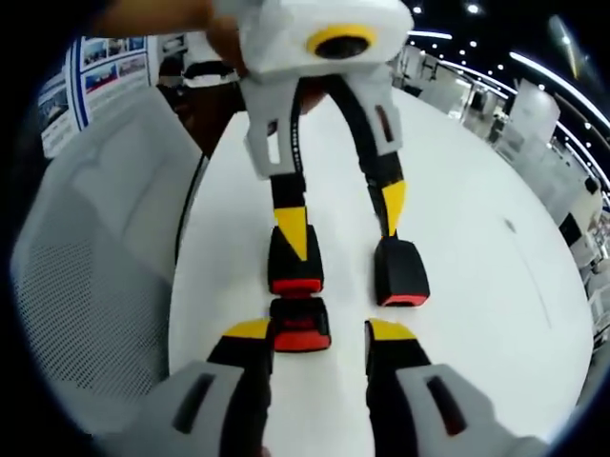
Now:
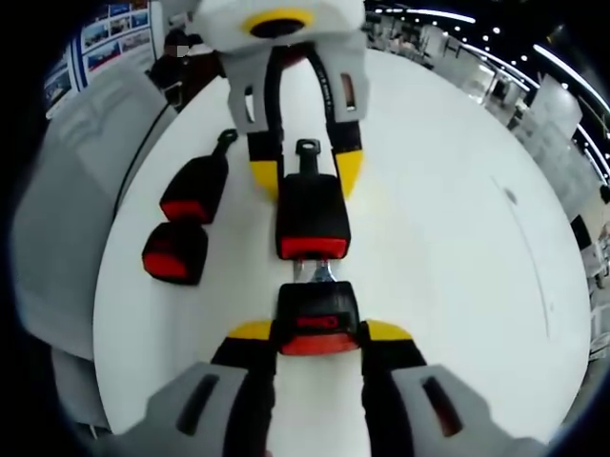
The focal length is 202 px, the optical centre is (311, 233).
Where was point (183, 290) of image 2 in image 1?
[303, 357]
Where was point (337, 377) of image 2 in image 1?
hidden
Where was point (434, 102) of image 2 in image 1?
[437, 141]
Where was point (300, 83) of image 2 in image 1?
[326, 131]
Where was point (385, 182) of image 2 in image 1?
[430, 237]
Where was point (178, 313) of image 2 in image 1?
[303, 378]
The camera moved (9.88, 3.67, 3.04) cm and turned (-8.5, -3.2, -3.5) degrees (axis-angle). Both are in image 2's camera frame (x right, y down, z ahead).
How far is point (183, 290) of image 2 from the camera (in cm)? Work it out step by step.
Same point in image 1: (303, 357)
Lens distortion: too large to triangulate
Depth ≈ 13.4 cm
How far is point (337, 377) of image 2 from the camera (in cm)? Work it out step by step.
Same point in image 1: hidden, so can't triangulate
Depth ≈ 11.2 cm
